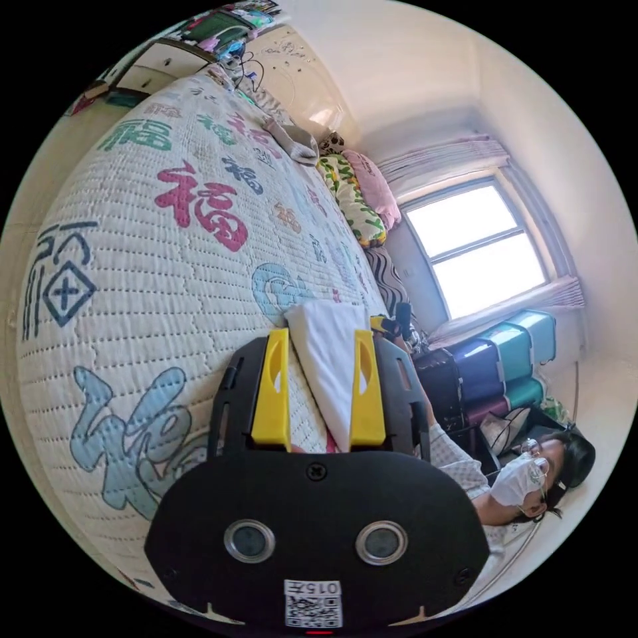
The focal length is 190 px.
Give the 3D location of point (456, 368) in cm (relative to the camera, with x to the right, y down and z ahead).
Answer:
(96.5, 30.9, 110.8)

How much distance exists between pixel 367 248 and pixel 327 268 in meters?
1.439

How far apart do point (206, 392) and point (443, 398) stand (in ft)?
4.963

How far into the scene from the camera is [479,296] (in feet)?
5.343

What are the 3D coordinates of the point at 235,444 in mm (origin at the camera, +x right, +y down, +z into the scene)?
(-32, 45, 57)

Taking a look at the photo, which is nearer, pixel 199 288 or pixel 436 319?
pixel 199 288

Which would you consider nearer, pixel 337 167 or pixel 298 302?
pixel 298 302

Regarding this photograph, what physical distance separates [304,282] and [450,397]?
4.623 ft

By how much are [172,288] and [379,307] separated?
3.398 ft

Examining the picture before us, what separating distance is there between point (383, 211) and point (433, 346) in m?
1.318

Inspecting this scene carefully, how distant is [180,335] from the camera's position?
0.324ft

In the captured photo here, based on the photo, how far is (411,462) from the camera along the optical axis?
46 mm

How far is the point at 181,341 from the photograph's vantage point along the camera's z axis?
0.098 m

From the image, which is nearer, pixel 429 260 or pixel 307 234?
pixel 307 234

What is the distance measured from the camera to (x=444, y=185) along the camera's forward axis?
5.294ft

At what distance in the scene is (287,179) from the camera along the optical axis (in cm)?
39.8

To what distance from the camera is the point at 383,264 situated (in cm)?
159.3

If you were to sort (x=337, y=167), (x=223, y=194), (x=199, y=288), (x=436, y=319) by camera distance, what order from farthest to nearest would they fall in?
1. (x=436, y=319)
2. (x=337, y=167)
3. (x=223, y=194)
4. (x=199, y=288)

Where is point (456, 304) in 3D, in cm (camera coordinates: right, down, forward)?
(149.9, -23.4, 174.6)

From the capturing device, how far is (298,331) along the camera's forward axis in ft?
0.695

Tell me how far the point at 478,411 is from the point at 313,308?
162.6 cm

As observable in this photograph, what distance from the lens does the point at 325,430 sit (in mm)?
197

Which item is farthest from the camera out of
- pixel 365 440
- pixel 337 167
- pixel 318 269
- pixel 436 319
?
pixel 436 319
